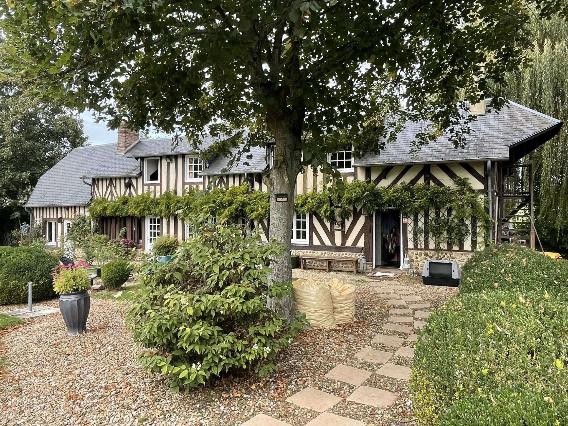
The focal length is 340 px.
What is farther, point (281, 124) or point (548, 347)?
point (281, 124)

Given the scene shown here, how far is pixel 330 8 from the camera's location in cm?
397

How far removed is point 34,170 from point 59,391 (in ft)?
76.9

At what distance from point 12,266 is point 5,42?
15.2 ft

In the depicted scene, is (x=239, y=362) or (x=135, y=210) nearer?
(x=239, y=362)

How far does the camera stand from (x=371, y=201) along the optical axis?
1039 centimetres

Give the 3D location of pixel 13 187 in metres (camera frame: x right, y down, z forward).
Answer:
(-16.52, -1.53, 20.91)

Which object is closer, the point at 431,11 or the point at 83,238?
the point at 431,11

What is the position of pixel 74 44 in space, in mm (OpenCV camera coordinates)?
(-2108, -1696, 3443)

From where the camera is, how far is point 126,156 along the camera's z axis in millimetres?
15844

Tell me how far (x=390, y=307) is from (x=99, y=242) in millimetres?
12133

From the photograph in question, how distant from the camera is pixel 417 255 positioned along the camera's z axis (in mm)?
10109

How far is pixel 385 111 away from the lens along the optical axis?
771 centimetres

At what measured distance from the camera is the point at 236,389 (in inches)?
127

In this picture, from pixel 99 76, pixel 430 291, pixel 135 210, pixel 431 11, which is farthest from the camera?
pixel 135 210

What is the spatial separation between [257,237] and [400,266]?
7.91 metres

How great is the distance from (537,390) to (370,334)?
11.1ft

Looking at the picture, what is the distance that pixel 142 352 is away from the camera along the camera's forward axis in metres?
3.17

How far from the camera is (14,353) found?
4340mm

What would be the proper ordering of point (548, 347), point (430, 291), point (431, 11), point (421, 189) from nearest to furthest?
point (548, 347), point (431, 11), point (430, 291), point (421, 189)

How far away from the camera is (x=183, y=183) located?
47.3ft

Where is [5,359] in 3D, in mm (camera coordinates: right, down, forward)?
(-3376, 1771, 4156)

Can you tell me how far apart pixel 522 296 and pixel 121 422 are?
320 centimetres
